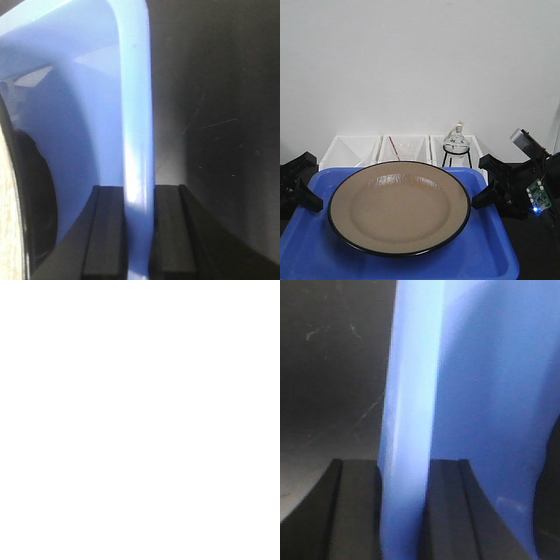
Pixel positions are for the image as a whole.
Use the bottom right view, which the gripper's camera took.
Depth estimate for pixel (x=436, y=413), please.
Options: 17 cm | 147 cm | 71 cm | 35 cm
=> 17 cm
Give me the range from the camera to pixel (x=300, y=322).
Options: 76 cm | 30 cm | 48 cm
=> 30 cm
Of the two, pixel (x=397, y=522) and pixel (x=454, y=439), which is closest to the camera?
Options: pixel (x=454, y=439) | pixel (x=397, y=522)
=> pixel (x=397, y=522)
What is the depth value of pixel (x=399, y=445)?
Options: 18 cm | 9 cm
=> 9 cm
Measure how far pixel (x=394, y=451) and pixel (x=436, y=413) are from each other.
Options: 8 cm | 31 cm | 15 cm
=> 8 cm
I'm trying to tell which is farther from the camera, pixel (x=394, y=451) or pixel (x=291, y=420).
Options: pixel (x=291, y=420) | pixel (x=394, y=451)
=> pixel (x=291, y=420)
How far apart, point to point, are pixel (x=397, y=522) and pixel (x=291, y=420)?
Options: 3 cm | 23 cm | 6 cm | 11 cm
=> 23 cm
